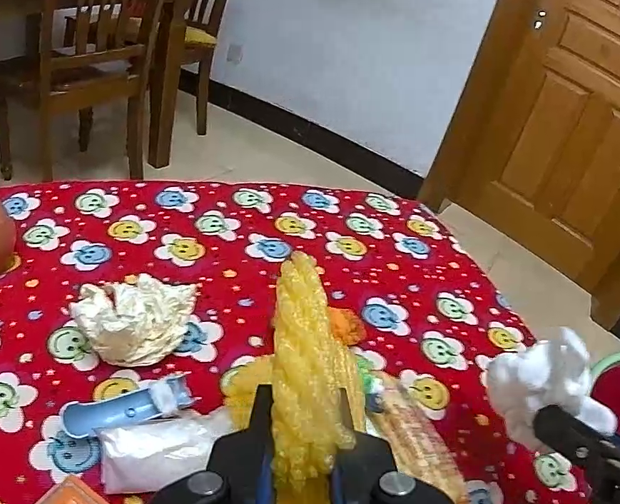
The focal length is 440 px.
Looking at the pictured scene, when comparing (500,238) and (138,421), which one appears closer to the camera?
(138,421)

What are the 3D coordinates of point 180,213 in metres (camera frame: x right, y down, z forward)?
(-0.111, -0.034, 0.369)

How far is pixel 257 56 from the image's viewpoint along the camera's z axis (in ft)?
6.463

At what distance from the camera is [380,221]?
44.6cm

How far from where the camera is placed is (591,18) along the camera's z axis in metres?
1.288

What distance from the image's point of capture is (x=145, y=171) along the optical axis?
1526 millimetres

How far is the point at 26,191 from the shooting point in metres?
0.342

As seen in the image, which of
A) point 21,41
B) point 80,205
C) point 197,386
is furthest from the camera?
point 21,41

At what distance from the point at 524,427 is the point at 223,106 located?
2.237 meters

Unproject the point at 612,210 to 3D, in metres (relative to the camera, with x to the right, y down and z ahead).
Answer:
(1.254, -0.199, 1.509)

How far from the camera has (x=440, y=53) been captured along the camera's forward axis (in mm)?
1515

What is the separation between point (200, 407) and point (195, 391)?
1.1 cm

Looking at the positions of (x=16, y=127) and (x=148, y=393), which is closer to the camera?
(x=148, y=393)

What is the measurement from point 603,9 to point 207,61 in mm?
1617

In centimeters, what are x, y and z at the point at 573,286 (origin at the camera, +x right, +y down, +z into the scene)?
(115.4, 13.1, 167.1)

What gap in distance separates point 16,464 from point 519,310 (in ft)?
4.987

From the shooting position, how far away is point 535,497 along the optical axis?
21.8cm

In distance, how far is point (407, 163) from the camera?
1.780 meters

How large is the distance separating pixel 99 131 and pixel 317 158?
97.0cm

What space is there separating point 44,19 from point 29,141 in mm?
882

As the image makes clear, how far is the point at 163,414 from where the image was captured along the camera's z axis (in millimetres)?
205

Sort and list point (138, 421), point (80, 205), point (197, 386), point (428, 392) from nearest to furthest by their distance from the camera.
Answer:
point (138, 421) → point (197, 386) → point (428, 392) → point (80, 205)

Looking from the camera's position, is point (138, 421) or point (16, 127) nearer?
point (138, 421)
